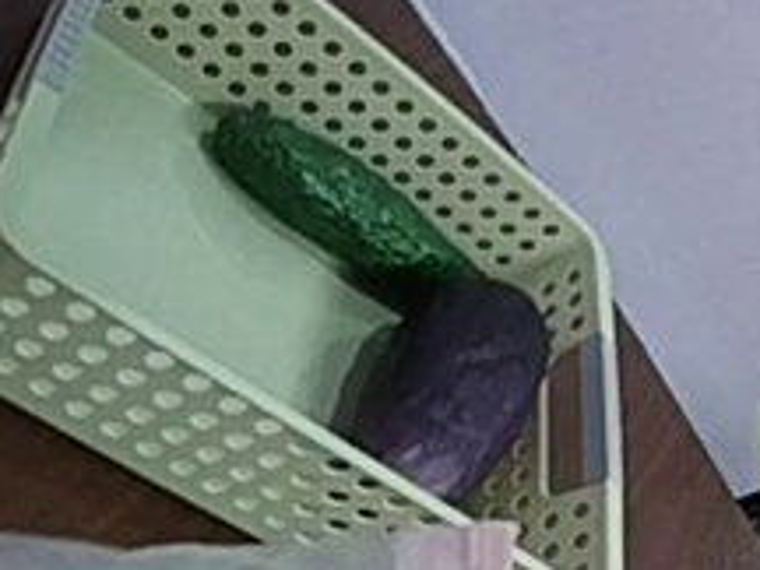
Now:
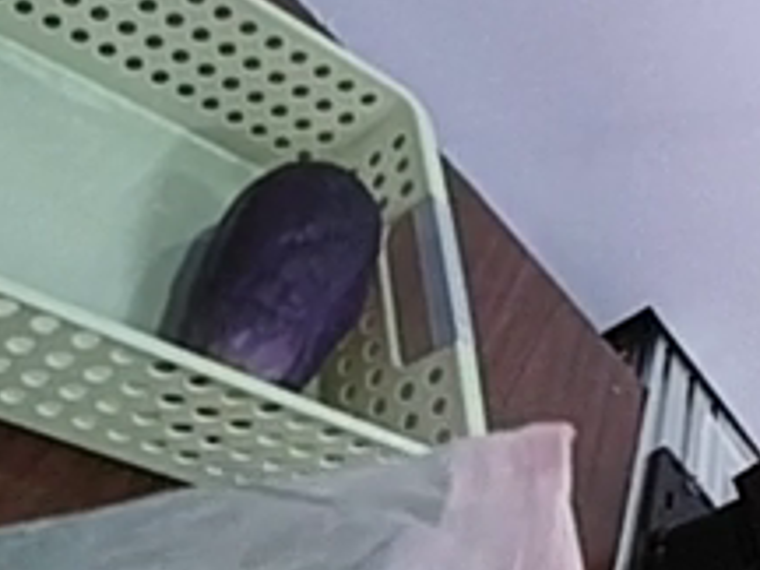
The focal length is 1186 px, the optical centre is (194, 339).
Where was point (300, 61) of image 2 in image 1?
[493, 183]
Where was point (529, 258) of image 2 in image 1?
[682, 417]
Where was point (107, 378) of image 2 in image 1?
[278, 466]
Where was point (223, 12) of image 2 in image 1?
[428, 125]
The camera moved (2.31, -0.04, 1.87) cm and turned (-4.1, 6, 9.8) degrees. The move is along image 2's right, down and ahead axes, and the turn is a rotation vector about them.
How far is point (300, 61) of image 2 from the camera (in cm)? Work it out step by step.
In image 1: (493, 183)
Lens distortion: too large to triangulate
Depth by eye ≈ 53.6 cm
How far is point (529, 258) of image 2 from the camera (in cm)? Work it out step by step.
In image 1: (682, 417)
Lens distortion: too large to triangulate
Depth by eye ≈ 73.9 cm
